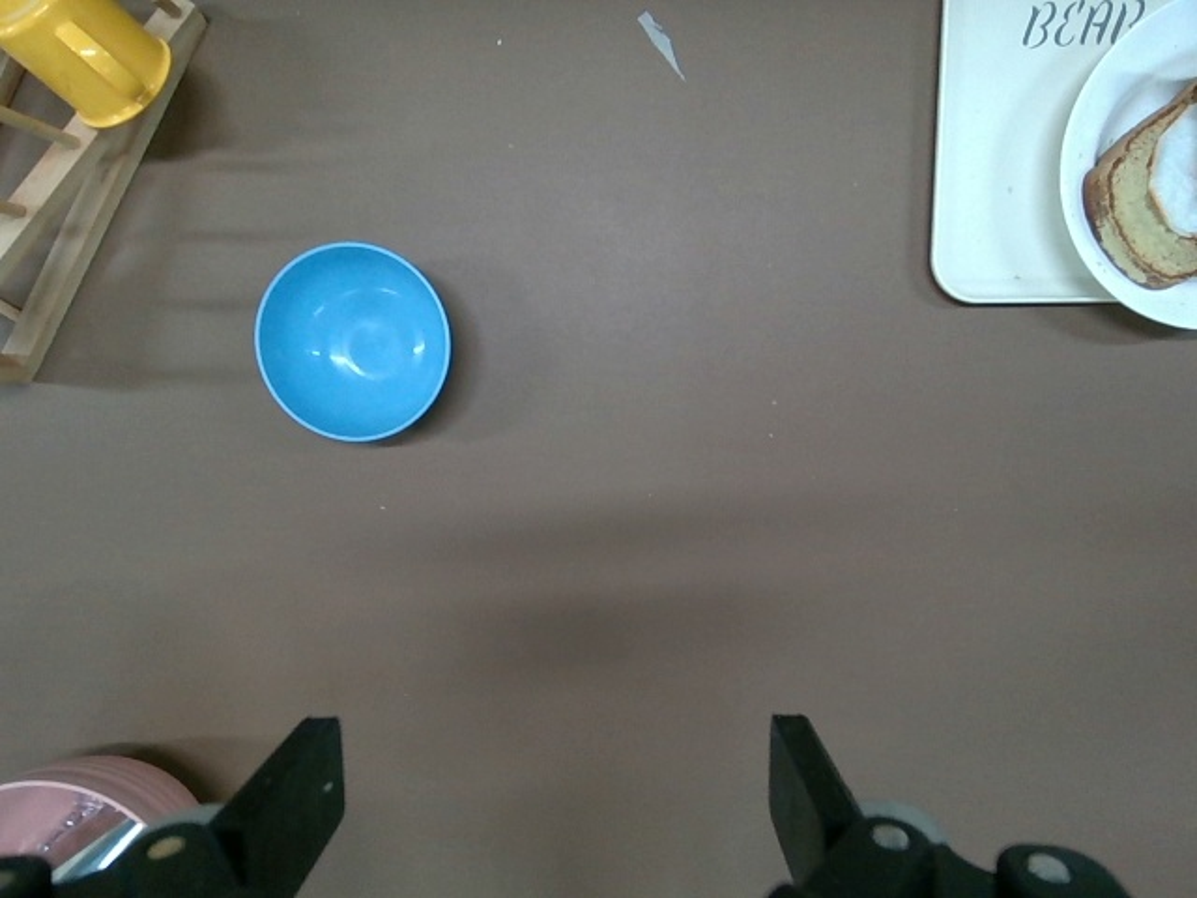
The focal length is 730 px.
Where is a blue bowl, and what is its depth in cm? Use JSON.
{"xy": [350, 335], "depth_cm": 53.4}
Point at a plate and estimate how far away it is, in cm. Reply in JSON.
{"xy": [1145, 70], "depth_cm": 51.6}
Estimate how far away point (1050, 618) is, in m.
0.563
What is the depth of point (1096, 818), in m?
0.582
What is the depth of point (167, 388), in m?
0.553
